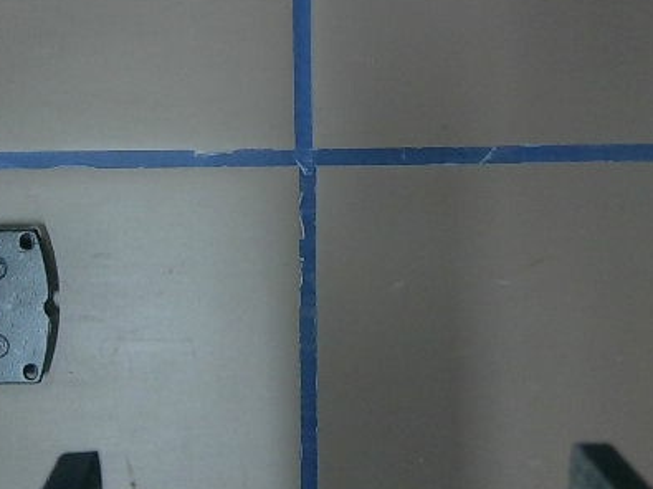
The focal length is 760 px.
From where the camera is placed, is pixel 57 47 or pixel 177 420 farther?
pixel 177 420

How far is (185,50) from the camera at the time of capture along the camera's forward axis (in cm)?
42.0

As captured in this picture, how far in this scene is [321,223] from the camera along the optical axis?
0.44 metres

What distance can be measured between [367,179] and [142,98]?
0.14 meters

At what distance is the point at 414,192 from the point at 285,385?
135mm

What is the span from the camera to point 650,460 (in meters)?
0.47

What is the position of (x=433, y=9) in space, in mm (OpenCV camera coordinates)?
(60, -132, 424)

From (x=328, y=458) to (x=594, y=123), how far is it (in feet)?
0.81

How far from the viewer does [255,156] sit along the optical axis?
43.1 cm

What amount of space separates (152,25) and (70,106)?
66 mm

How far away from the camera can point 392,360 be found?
1.489 ft

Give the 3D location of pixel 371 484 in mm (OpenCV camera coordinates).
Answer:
(26, 141, 465)

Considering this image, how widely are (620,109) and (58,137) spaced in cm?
31.9

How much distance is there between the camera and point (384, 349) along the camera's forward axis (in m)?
0.45

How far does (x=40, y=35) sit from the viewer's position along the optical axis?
0.41 metres

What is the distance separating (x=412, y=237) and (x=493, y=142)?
2.77 inches

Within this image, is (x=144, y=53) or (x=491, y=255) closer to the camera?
(x=144, y=53)

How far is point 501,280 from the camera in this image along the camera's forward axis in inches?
17.73

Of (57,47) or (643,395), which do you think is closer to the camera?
(57,47)

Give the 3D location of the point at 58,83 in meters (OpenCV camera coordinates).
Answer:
(-0.151, -0.091, 0.418)

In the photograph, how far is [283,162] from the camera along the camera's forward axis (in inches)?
17.04
